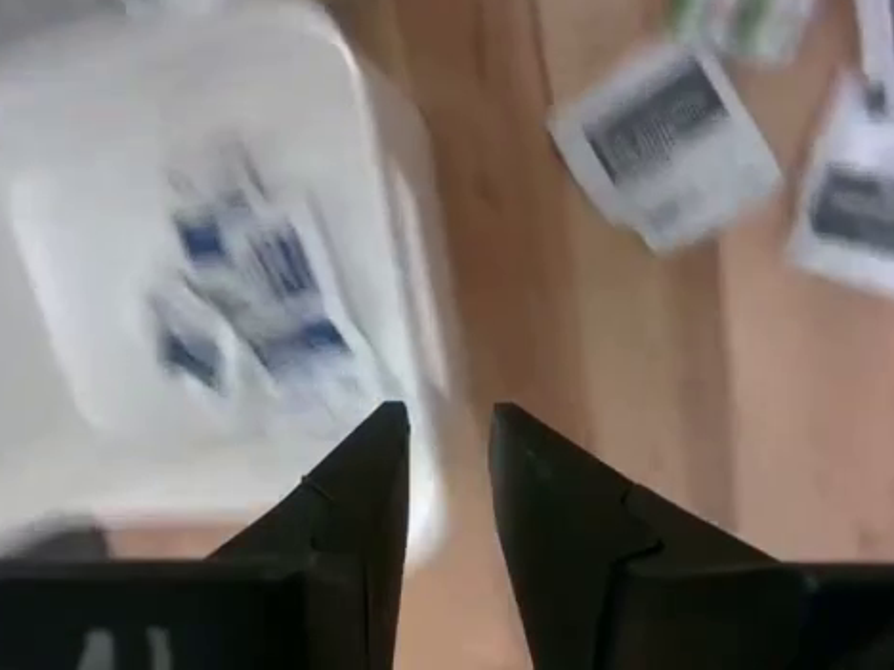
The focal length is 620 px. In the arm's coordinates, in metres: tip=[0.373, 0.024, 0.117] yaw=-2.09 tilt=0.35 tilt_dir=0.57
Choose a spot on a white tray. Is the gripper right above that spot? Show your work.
White tray: at (79, 270)
Spot straight below the gripper: (535, 330)
Gap right in the picture ≈ -0.181 m
Gap up in the picture ≈ 0.017 m
Picture right, in the arm's axes = (cos(yaw), sin(yaw)) = (cos(-2.09), sin(-2.09)) = (-0.496, -0.868)
Picture up, in the arm's axes = (-sin(yaw), cos(yaw)) = (0.868, -0.496)
Move = gap right · picture right + gap up · picture up = -0.181 · (-0.496, -0.868) + 0.017 · (0.868, -0.496) = (0.105, 0.149) m
Goal = tip + move = (0.373, 0.024) + (0.105, 0.149) = (0.478, 0.173) m
Length of the move = √(0.105² + 0.149²) = 0.182 m
Lined up (within 0.02 m)? 0.182 ≥ 0.02, so no
